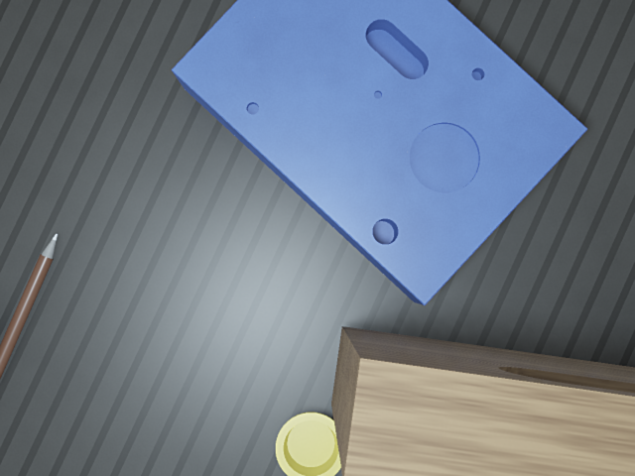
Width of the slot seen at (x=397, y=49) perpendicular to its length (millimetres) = 18
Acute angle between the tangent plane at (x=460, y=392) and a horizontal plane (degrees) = 0
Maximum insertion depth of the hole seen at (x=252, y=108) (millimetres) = 5
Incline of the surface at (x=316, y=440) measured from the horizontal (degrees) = 0
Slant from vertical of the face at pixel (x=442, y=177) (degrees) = 90
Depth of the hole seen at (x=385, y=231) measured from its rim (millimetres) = 24
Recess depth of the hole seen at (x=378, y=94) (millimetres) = 4
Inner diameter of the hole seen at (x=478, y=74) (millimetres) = 7
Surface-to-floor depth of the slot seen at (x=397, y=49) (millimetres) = 20
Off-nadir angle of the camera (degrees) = 2
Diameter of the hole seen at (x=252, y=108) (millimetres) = 7
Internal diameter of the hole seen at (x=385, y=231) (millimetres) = 14
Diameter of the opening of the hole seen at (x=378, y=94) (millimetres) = 4
